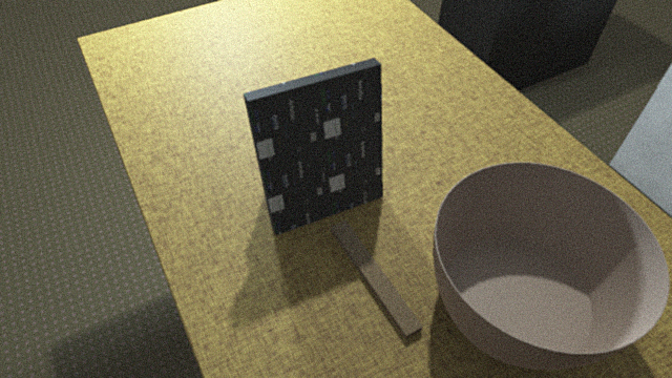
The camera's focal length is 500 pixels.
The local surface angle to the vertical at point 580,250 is 21°.
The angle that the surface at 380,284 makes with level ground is 0°.
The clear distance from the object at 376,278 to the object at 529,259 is 3.2 centimeters.
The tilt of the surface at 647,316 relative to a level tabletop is 83°.
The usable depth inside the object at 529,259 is 10.6 centimeters.
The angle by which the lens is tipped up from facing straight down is 40°.
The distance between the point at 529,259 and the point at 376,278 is 18.8 centimeters.
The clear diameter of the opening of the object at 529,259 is 21.7 centimeters.
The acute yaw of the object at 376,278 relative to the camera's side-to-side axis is 60°.
